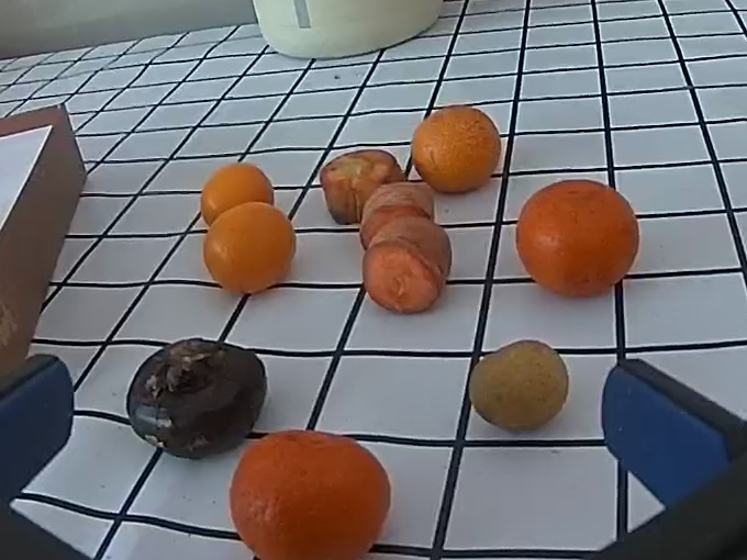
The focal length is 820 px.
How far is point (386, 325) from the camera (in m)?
0.28
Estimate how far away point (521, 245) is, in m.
0.27
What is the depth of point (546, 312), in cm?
26.9
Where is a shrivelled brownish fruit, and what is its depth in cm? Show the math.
Pixel: (198, 394)
Opposite edges: (182, 456), (209, 339)
Size in pixels = √((209 - 182)² + (456 - 339)²) = 120 px
Actual size ≈ 3.6 cm
Distance from the camera = focal length · actual size / size in pixels = 820 · 3.6 / 120 = 24.6 cm
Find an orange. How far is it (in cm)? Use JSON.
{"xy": [308, 499], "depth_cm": 18.0}
